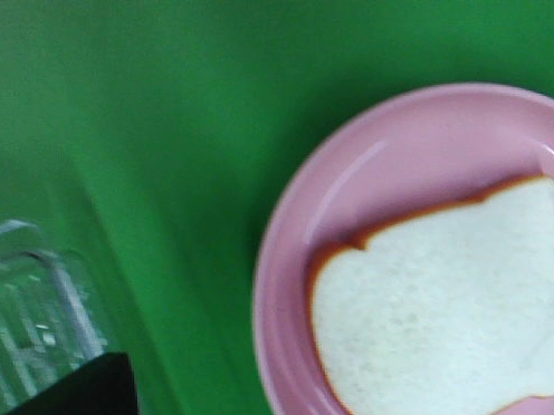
[request] The bread right of the gripper? Return a boolean.
[reply] true
[request] Would moving the gripper 7 cm in its pointing direction leave it still before the bread? Return a boolean.
[reply] true
